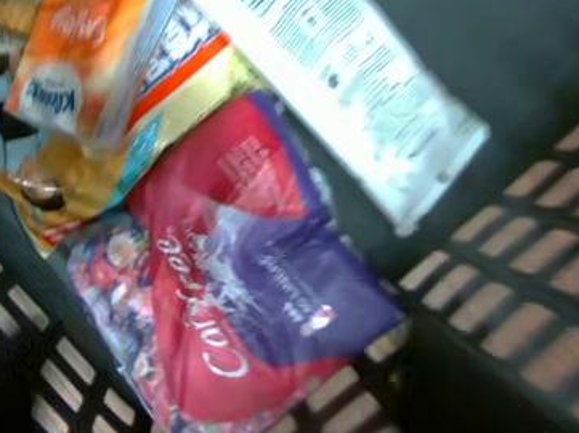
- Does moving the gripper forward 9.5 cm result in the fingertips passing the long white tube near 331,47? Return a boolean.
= False
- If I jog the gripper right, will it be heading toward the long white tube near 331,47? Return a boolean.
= True
